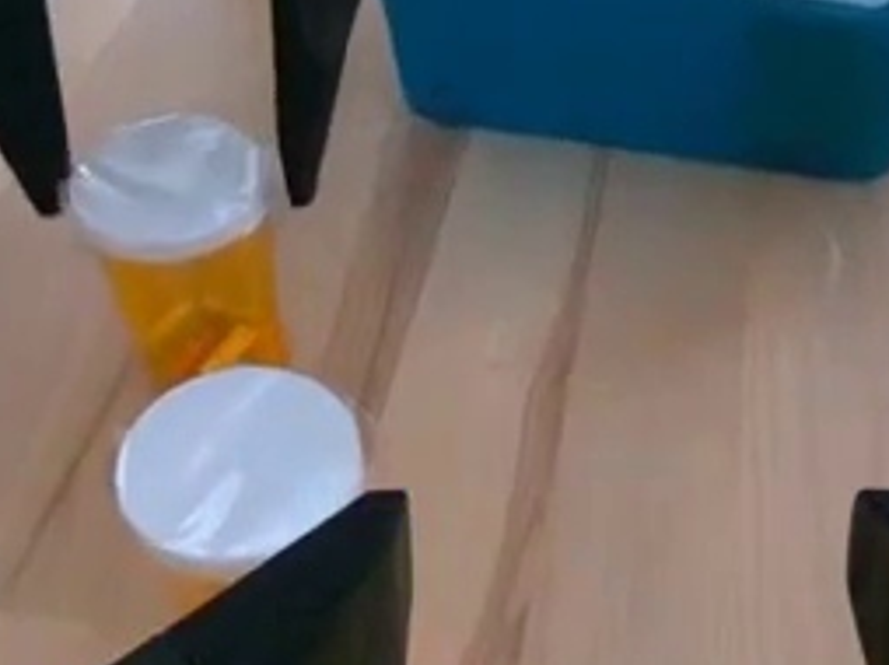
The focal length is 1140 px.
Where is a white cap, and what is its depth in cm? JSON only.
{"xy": [239, 453], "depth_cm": 21.2}
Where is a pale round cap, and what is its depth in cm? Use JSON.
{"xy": [169, 187], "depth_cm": 26.2}
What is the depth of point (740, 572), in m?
0.271
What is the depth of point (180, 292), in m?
0.262
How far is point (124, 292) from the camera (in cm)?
26.8
